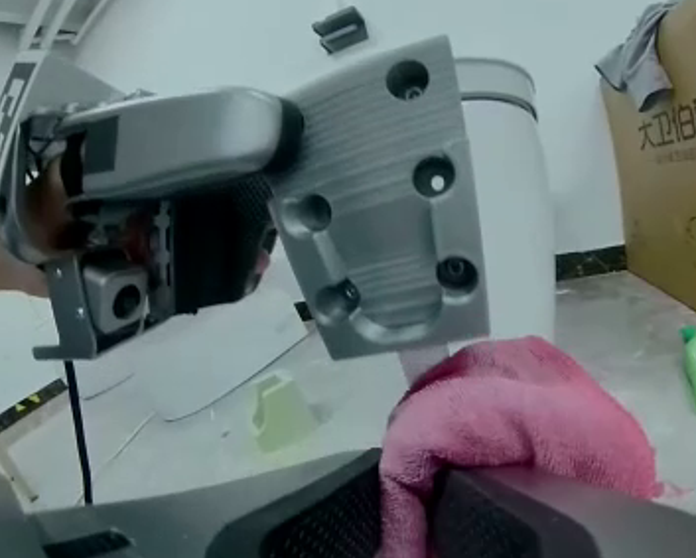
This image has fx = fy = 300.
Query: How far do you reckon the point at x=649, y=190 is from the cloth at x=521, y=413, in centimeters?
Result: 88.6
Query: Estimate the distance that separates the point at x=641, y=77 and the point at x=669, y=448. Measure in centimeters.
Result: 69.5
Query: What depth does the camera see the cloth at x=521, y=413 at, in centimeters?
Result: 7.8
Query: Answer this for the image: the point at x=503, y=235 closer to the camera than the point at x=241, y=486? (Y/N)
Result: N.
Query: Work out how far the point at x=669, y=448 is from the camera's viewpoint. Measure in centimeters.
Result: 19.1
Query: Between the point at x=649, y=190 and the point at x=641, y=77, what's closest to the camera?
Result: point at x=641, y=77
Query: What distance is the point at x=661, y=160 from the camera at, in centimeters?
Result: 44.0
